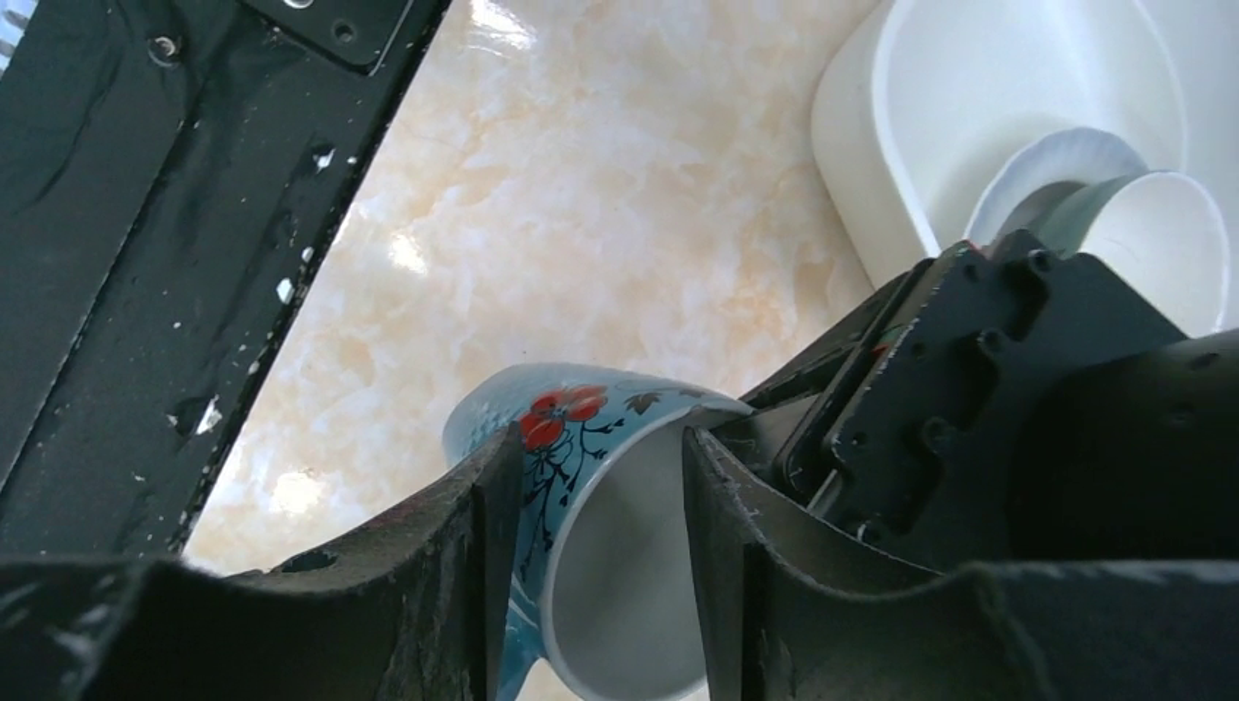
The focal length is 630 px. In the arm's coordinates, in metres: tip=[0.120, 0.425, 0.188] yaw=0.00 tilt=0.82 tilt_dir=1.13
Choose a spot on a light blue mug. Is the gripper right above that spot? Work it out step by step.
Light blue mug: pixel (621, 504)
Spot straight below the gripper: (603, 441)
Error right in the image ≈ 0.011 m
Error up in the image ≈ -0.022 m
Image right, in the arm's axes = (cos(yaw), sin(yaw)) = (cos(0.00), sin(0.00)) = (1.000, 0.000)
Image up, in the arm's axes = (-sin(yaw), cos(yaw)) = (0.000, 1.000)
Move = error right * image right + error up * image up = 0.011 * (1.000, 0.000) + (-0.022) * (0.000, 1.000) = (0.011, -0.022) m
Goal = tip + move = (0.120, 0.425) + (0.011, -0.022) = (0.131, 0.403) m
Length of the move = sqrt(0.011^2 + (-0.022)^2) = 0.025 m
Lined up (within 0.02 m)? 0.025 >= 0.02, so no
